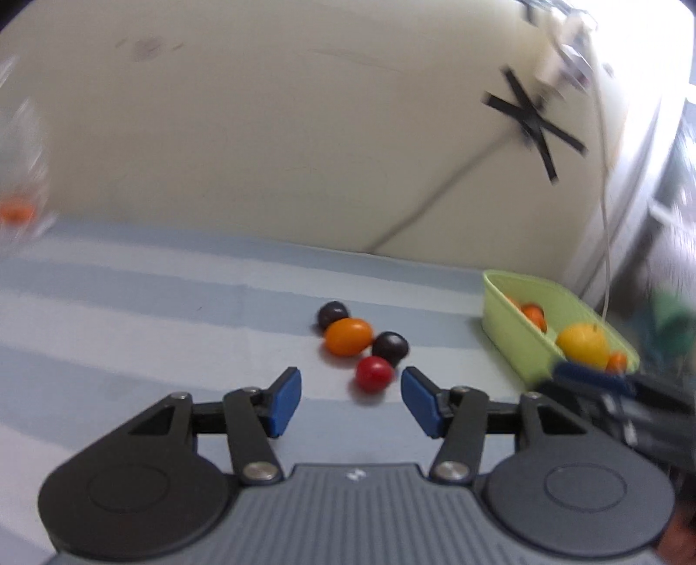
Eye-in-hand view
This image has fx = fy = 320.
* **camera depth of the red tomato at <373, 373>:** 20 cm
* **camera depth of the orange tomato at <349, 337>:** 22 cm
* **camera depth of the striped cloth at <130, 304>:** 21 cm
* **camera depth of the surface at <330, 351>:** 23 cm
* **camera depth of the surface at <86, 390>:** 14 cm
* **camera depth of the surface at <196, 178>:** 32 cm
